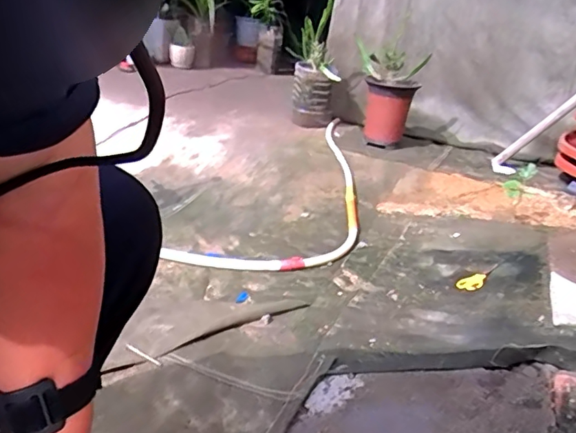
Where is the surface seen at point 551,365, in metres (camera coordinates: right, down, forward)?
(0.374, 0.211, 0.733)

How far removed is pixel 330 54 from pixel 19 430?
6.663 feet

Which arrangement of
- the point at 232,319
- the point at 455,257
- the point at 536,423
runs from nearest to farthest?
the point at 536,423
the point at 232,319
the point at 455,257

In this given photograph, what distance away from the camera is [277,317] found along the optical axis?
97.3cm

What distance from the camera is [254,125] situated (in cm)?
193.7

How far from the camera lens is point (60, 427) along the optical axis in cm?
32.5

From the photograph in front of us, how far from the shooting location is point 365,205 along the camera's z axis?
1437 mm

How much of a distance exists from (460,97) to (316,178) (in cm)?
76.2

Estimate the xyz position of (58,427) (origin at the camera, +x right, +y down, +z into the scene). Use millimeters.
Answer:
(-147, 135, 323)

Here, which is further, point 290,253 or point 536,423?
point 290,253

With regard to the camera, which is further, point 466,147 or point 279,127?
point 279,127

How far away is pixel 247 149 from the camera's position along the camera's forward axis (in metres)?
1.75

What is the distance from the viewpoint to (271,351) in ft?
2.92

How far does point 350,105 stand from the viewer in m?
2.05

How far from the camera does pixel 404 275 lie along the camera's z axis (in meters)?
1.12

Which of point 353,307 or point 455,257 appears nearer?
point 353,307

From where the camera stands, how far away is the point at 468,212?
4.337 ft

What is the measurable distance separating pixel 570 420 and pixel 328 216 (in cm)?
85.1

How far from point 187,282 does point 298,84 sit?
1.11m

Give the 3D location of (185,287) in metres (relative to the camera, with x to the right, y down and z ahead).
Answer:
(-0.218, 0.151, 1.078)

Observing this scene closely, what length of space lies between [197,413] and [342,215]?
742mm

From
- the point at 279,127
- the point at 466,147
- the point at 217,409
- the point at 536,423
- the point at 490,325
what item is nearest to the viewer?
the point at 536,423

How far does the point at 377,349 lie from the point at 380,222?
521 millimetres
